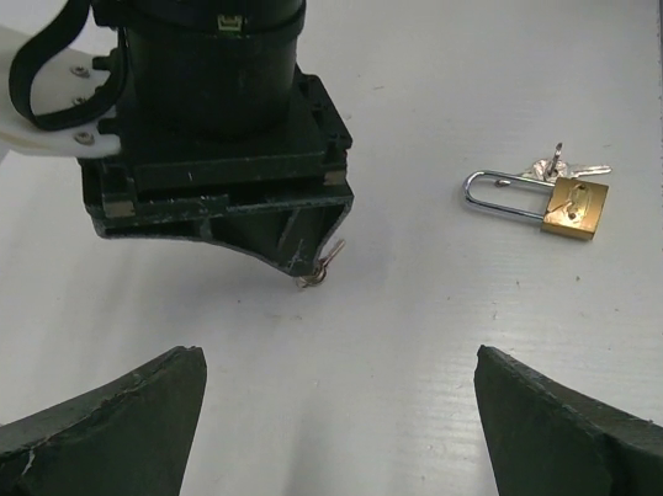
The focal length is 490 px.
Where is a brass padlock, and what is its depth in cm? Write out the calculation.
Location: (573, 212)
Edges: (465, 182), (600, 213)
Apparent span = √((600 − 465)² + (213 − 182)²) = 139 px
Real span ≈ 7.3 cm
Depth = focal length × real span ÷ apparent span = 490 × 7.3 ÷ 139 = 25.7 cm
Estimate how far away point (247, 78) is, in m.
0.150
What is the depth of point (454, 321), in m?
0.255
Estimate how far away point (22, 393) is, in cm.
31.5
